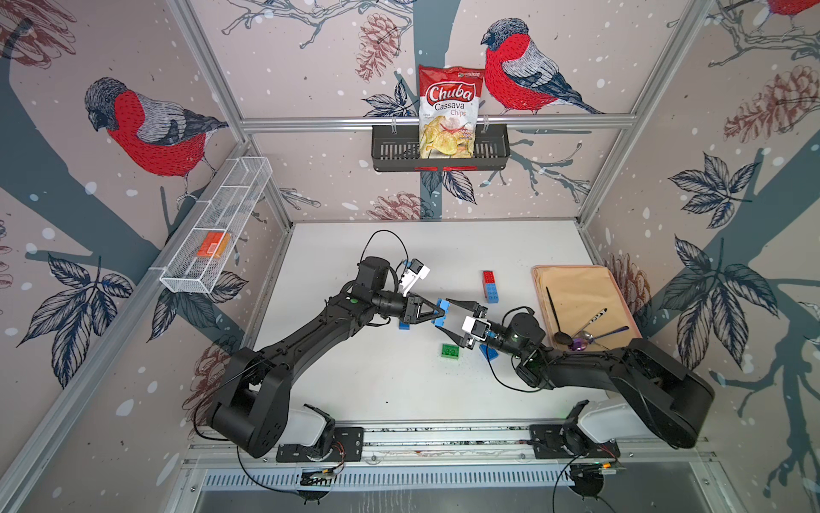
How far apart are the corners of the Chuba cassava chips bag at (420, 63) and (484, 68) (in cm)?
17.7
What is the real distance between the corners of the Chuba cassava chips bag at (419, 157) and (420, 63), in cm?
24.8
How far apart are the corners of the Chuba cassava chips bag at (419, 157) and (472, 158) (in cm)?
15.4
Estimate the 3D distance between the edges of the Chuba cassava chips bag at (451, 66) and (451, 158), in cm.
24.6
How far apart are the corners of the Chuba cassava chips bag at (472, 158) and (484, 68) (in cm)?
24.0
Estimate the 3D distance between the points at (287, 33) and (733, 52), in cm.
102.7
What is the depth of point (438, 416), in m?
0.798
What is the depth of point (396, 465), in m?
0.721
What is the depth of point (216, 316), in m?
0.861
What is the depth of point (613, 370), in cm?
48.0
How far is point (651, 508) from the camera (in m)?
0.671
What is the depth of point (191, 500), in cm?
69.0
